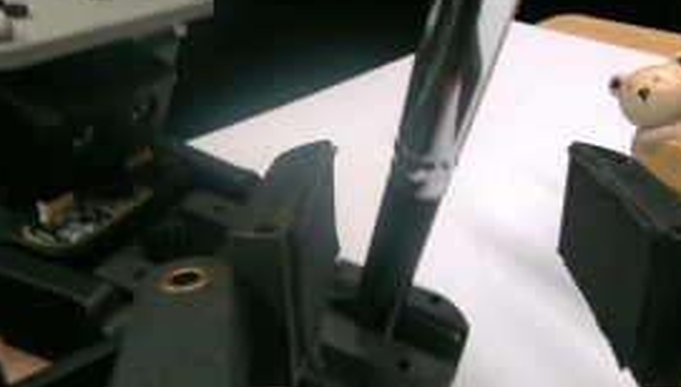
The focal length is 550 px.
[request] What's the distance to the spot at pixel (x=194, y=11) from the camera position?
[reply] about 15.0 centimeters
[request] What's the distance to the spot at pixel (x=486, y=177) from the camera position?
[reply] about 34.2 centimeters
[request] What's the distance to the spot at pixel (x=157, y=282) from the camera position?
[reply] about 7.1 centimeters
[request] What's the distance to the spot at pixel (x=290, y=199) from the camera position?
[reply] about 8.3 centimeters
